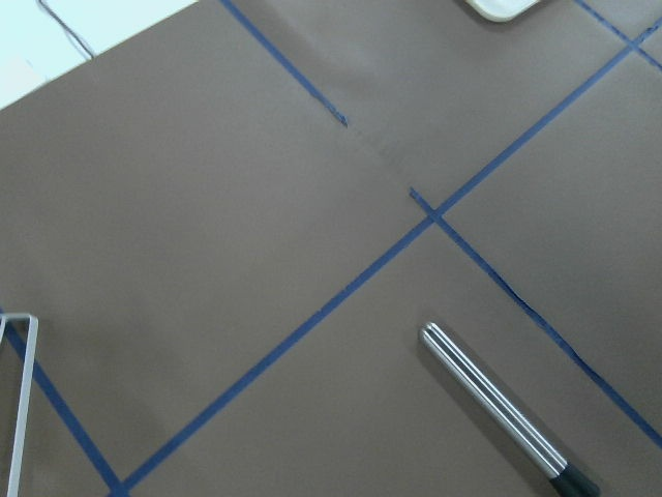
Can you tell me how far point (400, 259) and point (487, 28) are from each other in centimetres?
35.2

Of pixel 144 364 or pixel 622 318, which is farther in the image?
pixel 622 318

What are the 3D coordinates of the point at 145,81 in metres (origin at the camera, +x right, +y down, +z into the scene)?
(-0.215, -0.196, 0.555)

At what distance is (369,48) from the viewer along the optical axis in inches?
23.79

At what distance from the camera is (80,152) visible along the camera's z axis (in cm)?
51.7

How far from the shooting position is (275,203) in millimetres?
519

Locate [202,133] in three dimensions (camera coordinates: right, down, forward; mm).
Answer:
(-145, -132, 539)

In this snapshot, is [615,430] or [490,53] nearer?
[615,430]

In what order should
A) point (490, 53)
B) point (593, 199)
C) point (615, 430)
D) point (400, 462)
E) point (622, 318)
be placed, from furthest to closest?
point (490, 53) → point (593, 199) → point (622, 318) → point (615, 430) → point (400, 462)

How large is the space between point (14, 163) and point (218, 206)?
0.219 m

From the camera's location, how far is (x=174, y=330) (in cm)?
46.1

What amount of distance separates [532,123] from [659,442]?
37.2 centimetres

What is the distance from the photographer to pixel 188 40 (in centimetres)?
58.0

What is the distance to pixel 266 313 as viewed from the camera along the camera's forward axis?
47.6cm

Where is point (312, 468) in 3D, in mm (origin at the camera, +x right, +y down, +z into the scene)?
(-17, 194, 431)

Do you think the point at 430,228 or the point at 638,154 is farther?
the point at 638,154

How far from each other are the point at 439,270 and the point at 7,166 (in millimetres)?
467

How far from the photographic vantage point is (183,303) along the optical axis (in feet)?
1.546

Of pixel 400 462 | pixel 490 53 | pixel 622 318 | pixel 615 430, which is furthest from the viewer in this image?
pixel 490 53

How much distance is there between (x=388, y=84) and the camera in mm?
587

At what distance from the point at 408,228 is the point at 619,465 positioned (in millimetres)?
306

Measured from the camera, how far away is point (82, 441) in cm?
42.1

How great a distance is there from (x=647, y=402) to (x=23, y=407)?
59.3 centimetres
